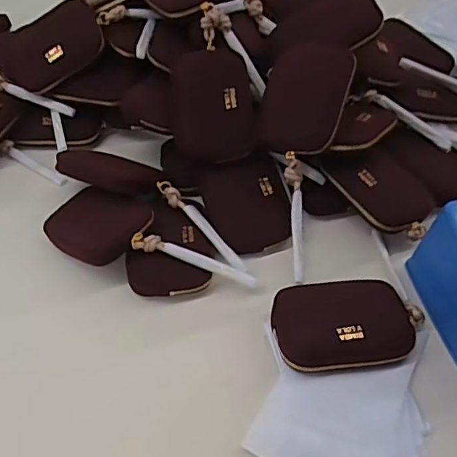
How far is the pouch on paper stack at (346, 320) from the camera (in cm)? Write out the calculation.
Endpoints: (272, 332), (423, 316)
Actual size ≈ 13.3 cm
Size in the image = √((423 - 272)² + (332 - 316)²) = 152 px
Focal length ≈ 510 px
Distance from the camera = focal length · actual size / size in the image = 510 · 13.3 / 152 = 44.6 cm
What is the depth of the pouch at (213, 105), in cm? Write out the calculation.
Endpoints: (216, 48), (215, 163)
Actual size ≈ 12.0 cm
Size in the image = √((216 - 215)² + (163 - 48)²) = 115 px
Distance from the camera = focal length · actual size / size in the image = 510 · 12.0 / 115 = 53.2 cm
